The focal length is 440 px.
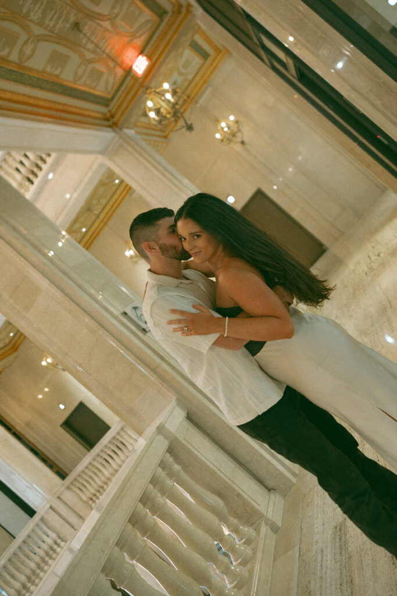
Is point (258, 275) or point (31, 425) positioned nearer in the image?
point (258, 275)

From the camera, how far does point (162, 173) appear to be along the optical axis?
6.40m

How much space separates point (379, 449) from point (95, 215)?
7505 millimetres

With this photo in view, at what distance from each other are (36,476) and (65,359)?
13.4 feet

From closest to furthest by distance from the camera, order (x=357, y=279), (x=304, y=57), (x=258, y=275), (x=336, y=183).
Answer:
(x=258, y=275) → (x=304, y=57) → (x=357, y=279) → (x=336, y=183)

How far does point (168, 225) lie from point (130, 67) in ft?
17.1

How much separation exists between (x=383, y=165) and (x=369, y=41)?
2712 mm

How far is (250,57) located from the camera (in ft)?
19.4

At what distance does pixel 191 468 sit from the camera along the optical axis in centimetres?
310

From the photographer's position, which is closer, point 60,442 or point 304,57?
point 304,57

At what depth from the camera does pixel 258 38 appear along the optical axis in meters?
4.91

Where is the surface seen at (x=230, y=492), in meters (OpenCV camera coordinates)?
(0.22, 1.33, 3.05)

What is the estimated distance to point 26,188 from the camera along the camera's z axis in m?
6.84

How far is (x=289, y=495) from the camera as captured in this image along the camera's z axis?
3252mm

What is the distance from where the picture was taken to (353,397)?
163cm

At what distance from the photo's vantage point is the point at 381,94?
259cm

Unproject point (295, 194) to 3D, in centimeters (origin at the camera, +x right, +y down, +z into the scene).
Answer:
(170, -182, 777)

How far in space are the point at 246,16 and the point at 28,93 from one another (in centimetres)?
231

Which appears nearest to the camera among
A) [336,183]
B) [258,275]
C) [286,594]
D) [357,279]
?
[258,275]

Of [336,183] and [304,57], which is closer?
[304,57]

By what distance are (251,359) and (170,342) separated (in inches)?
13.0

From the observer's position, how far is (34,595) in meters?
2.33

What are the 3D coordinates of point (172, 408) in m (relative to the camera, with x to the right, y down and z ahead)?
(-0.19, 0.81, 3.22)
